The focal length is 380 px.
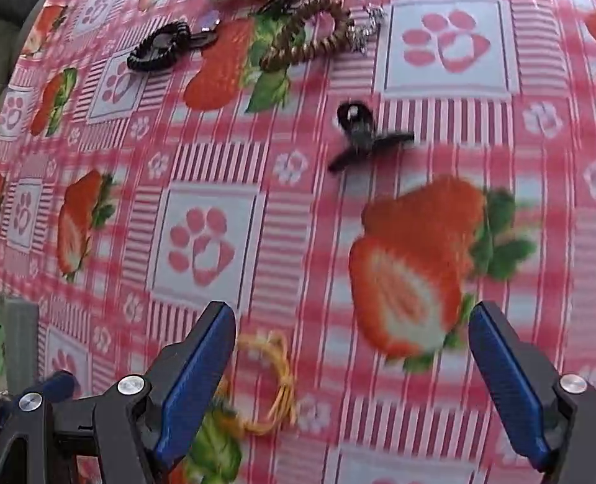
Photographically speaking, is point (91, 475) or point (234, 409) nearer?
point (234, 409)

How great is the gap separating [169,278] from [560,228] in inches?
8.15

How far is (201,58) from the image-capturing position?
0.240 meters

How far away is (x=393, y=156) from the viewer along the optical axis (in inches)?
6.84

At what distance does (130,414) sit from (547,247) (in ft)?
0.529

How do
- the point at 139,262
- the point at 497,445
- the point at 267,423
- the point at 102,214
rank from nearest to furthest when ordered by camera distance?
the point at 497,445 → the point at 267,423 → the point at 139,262 → the point at 102,214

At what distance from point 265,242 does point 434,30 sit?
5.75 inches

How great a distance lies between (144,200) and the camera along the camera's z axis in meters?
0.236

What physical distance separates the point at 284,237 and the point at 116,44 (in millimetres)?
266

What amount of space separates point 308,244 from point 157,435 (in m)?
0.127

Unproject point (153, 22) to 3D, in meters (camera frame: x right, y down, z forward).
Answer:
(-0.133, -0.185, 0.275)

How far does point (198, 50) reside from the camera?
0.243 metres

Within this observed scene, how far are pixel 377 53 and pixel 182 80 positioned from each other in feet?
0.451

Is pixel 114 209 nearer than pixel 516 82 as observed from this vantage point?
No

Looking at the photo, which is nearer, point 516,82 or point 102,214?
point 516,82

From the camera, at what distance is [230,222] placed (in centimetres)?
20.5

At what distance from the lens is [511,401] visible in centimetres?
7.4

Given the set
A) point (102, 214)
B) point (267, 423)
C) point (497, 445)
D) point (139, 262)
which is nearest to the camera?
point (497, 445)

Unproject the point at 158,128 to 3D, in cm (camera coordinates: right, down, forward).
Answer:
(-9.7, -7.5, 24.2)

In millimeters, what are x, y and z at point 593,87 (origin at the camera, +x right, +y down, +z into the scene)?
(144, -75, 135)

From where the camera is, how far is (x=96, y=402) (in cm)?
7.2

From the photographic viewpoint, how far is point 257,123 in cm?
20.9

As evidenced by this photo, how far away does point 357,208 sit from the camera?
6.99 inches
